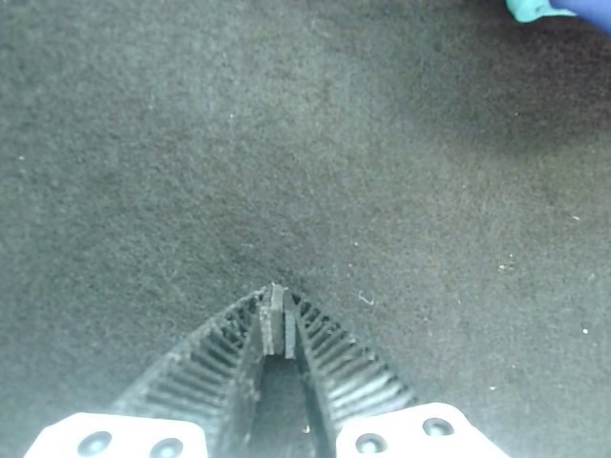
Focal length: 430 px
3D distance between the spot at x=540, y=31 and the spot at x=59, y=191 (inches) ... 7
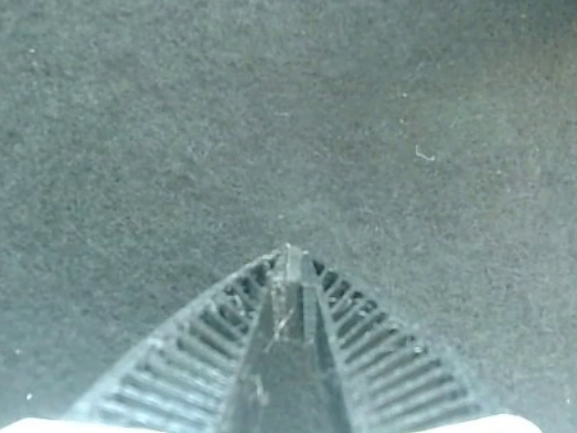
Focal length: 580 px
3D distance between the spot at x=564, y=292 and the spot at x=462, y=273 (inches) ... 1
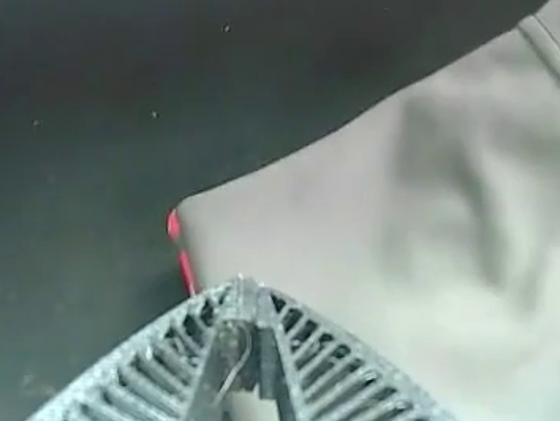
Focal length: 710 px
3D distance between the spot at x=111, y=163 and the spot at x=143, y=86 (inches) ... 2
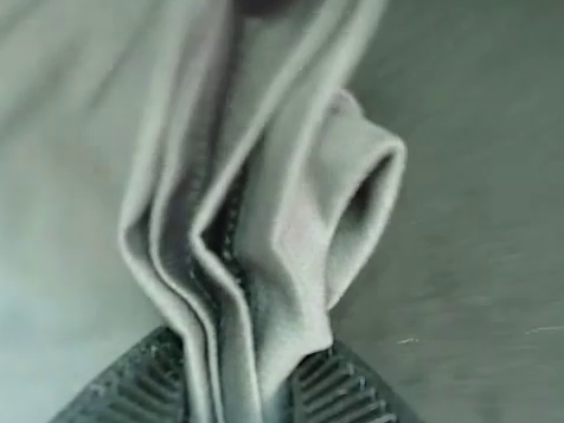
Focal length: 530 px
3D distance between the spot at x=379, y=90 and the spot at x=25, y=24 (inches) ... 4
